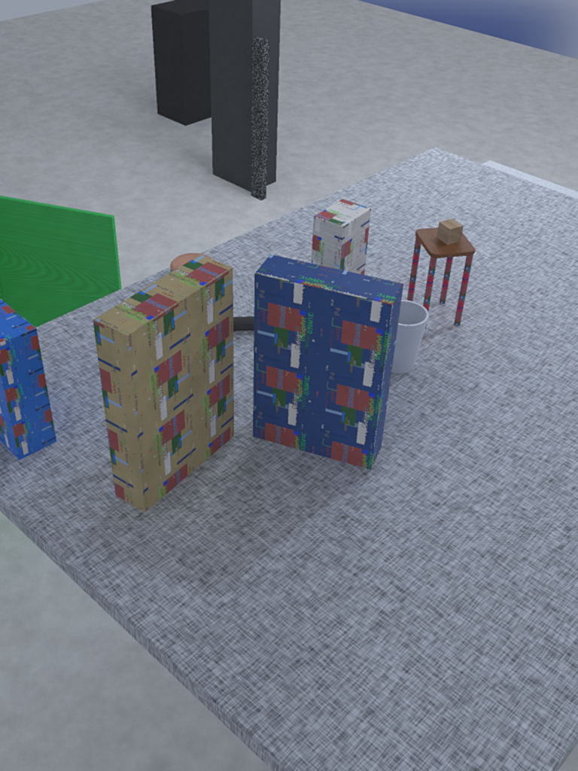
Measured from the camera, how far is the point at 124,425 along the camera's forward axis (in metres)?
1.067

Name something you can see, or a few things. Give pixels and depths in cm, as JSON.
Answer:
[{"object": "box", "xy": [323, 358], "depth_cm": 114.3}]

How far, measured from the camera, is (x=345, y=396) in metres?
1.166

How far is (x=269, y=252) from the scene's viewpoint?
67.62 inches

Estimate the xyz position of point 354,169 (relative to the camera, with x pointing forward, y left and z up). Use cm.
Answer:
(396.2, -30.3, 100.6)

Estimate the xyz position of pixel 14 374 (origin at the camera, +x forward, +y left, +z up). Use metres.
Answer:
(1.140, 0.367, 0.015)

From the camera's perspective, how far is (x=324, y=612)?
103.1cm

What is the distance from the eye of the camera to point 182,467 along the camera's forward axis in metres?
1.185

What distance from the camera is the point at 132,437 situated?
1.071 metres

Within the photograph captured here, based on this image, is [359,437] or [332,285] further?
[359,437]

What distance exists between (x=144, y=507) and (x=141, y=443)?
0.370 ft

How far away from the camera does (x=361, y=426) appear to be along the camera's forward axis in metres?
1.187

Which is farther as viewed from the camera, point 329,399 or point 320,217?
point 320,217

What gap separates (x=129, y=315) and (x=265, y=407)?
0.300 metres

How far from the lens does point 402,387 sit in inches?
54.52

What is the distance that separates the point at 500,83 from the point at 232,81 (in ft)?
7.041

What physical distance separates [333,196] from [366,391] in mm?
897

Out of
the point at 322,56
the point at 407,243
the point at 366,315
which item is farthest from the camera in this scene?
the point at 322,56
